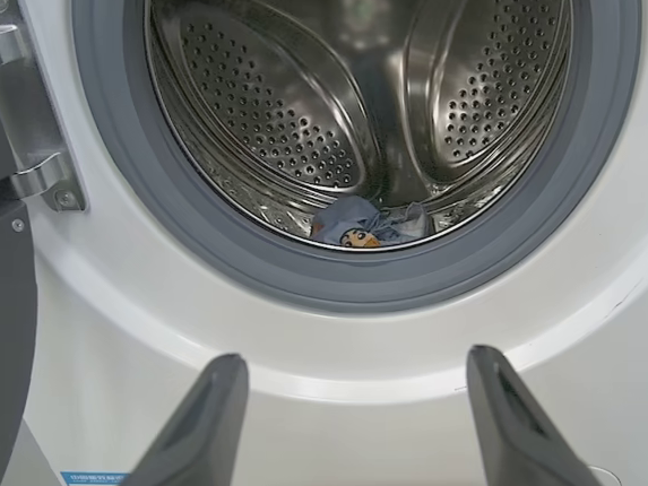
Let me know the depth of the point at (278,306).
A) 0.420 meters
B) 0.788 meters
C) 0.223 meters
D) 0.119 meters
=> A
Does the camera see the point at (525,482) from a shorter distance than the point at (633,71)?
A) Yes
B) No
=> A
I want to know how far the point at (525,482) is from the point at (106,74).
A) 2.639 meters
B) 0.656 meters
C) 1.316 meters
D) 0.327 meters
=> D
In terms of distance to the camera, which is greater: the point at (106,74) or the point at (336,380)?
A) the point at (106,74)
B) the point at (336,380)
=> B
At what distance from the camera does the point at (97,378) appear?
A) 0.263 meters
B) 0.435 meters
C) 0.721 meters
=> B
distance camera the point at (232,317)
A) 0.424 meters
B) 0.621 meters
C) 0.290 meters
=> A
